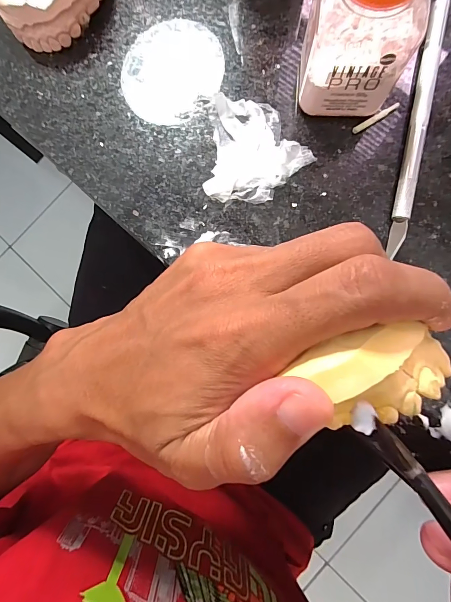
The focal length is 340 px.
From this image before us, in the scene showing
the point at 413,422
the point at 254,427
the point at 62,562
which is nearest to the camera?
the point at 254,427

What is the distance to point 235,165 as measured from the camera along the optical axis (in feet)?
0.56

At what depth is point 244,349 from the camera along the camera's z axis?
0.10m

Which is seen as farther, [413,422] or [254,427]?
[413,422]

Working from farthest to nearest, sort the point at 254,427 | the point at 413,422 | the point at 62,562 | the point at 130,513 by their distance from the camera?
the point at 130,513, the point at 62,562, the point at 413,422, the point at 254,427

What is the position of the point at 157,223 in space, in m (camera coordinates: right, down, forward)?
(-0.035, -0.041, 0.171)

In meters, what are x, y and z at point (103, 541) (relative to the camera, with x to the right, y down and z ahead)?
(-0.081, 0.159, 0.228)

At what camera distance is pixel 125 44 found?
0.18 metres

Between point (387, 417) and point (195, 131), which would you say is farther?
point (195, 131)

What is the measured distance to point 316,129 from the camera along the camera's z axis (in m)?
0.17

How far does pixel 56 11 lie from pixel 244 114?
0.355 ft

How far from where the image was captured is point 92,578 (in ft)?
0.66

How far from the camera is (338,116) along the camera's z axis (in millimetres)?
170

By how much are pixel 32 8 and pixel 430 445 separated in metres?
0.28

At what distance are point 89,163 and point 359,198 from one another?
0.14 meters

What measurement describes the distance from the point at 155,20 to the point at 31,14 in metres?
0.06

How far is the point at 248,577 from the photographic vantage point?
0.856 ft

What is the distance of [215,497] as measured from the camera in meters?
0.36

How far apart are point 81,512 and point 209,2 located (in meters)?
0.34

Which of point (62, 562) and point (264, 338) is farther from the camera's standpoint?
point (62, 562)

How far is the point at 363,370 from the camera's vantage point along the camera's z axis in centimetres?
9.2

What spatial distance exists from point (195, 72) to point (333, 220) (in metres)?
0.11

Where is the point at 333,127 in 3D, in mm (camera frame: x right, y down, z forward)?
(56, -90, 171)
